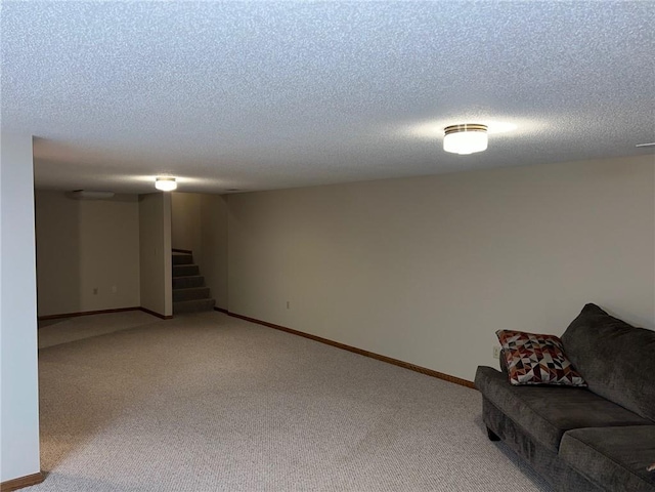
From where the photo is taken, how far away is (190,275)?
31.8ft

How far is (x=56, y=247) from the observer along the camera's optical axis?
8539 mm

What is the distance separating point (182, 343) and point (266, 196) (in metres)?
2.53

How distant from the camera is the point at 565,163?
167 inches

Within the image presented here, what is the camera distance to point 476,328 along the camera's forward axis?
16.2 ft

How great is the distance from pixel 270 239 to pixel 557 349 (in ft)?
16.0

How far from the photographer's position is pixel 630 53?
1.61 meters

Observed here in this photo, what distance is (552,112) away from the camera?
243cm

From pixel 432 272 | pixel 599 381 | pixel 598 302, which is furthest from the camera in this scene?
pixel 432 272

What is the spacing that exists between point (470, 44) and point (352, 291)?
4.98m

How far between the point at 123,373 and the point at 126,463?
2.16m

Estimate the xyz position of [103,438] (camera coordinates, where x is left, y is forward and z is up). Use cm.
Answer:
(164, 377, -141)

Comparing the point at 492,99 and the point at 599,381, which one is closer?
the point at 492,99

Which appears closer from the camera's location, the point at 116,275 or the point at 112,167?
the point at 112,167

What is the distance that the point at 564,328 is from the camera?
4297 mm

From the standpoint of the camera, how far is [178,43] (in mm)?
1525

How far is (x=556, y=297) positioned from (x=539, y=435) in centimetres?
168

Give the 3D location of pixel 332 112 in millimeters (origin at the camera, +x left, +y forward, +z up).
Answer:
(-22, 2443, 635)

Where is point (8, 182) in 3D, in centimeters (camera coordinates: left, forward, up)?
(187, 302, 37)

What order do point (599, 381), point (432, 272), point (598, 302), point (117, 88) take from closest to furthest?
point (117, 88) < point (599, 381) < point (598, 302) < point (432, 272)

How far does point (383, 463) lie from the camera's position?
133 inches

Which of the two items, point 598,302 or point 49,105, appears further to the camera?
point 598,302

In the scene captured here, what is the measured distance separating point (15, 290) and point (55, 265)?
611 centimetres
